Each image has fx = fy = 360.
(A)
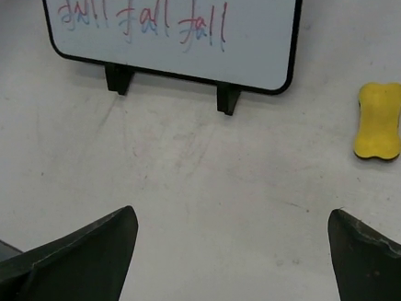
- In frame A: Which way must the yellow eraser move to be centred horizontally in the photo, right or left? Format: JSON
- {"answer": "left"}
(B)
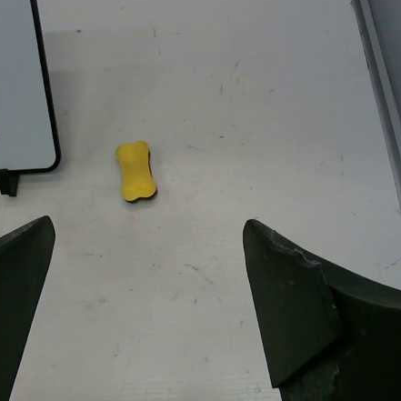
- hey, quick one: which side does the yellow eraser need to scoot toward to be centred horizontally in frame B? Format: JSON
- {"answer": "right"}
